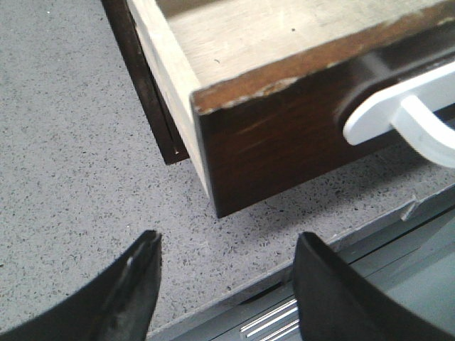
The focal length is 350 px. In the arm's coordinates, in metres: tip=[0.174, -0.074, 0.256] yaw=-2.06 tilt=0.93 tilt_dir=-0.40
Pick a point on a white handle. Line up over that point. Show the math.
White handle: pixel (398, 114)
Going straight down, the gripper lands at: (243, 321)
Offset right in the picture ~ 0.066 m
Offset up in the picture ~ 0.053 m
Picture right, in the arm's axes = (cos(yaw), sin(yaw)) = (cos(-2.06), sin(-2.06)) = (-0.470, -0.883)
Picture up, in the arm's axes = (-sin(yaw), cos(yaw)) = (0.883, -0.470)
Move = offset right * picture right + offset up * picture up = 0.066 * (-0.470, -0.883) + 0.053 * (0.883, -0.470) = (0.016, -0.083) m
Target = tip + move = (0.174, -0.074) + (0.016, -0.083) = (0.190, -0.157) m
Length of the move = sqrt(0.016**2 + (-0.083)**2) = 0.085 m
Lined up before the move (within 0.02 m)? 0.085 >= 0.02, so no
